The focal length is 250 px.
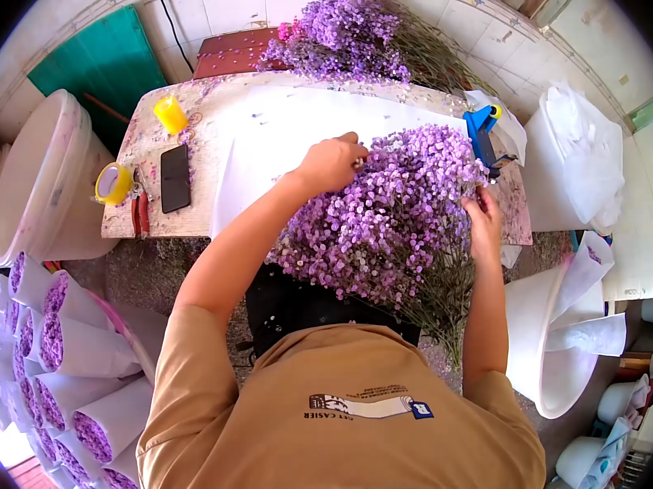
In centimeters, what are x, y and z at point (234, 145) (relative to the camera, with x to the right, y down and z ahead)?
(-20.9, -22.9, 51.5)

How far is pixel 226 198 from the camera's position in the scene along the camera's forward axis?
1.606 ft

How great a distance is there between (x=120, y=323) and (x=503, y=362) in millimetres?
860

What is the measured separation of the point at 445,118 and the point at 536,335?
31.33 inches

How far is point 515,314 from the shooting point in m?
0.853

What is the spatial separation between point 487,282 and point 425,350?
90.4 cm

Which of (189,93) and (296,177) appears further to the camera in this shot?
(189,93)

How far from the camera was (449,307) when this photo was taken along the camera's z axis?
1.832ft

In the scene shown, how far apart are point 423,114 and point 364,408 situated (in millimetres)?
689

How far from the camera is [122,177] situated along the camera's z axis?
1.464 feet

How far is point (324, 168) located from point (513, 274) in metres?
1.550

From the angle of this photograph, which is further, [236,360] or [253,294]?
[236,360]

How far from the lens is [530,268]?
4.404ft

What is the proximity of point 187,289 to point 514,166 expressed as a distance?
3.027ft

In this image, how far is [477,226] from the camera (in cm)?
36.6

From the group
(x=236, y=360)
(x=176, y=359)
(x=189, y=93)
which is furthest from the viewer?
(x=236, y=360)

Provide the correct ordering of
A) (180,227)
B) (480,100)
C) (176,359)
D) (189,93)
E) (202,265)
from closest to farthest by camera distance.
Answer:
(176,359), (202,265), (180,227), (189,93), (480,100)

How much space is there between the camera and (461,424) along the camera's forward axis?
0.192 m

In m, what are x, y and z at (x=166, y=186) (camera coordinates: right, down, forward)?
(-1.163, -0.435, 1.534)

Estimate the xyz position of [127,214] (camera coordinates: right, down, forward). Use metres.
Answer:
(-0.491, -0.079, 0.474)

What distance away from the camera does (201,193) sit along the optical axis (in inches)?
19.55

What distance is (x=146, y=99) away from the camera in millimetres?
539

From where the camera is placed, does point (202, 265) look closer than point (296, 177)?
Yes
